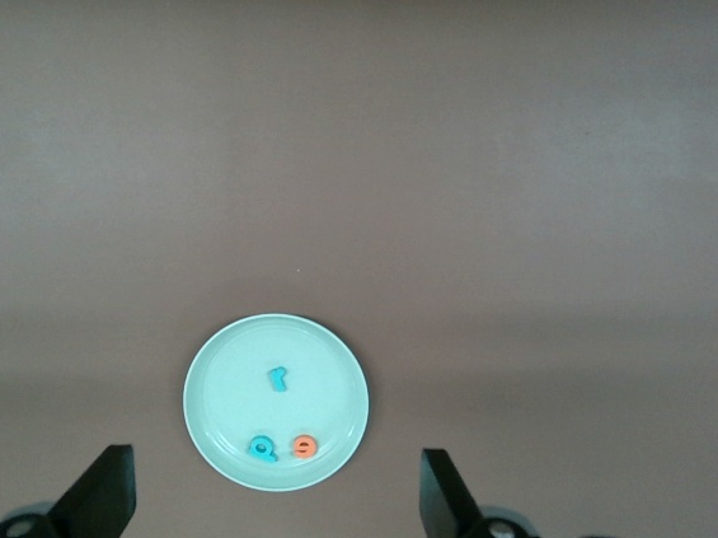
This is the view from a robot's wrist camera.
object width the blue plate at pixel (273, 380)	199 millimeters
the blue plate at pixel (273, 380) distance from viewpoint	539 millimeters
